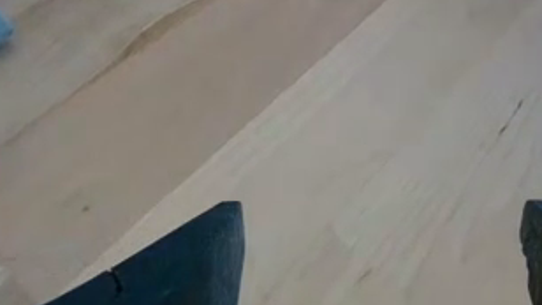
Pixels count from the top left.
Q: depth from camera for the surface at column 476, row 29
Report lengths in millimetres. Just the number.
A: 264
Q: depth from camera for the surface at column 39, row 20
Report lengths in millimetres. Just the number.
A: 215
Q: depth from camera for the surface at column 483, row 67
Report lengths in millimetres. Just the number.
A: 256
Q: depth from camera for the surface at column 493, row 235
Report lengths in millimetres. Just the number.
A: 226
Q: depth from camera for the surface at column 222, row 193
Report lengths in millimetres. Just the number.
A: 208
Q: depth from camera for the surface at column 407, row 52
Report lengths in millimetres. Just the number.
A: 250
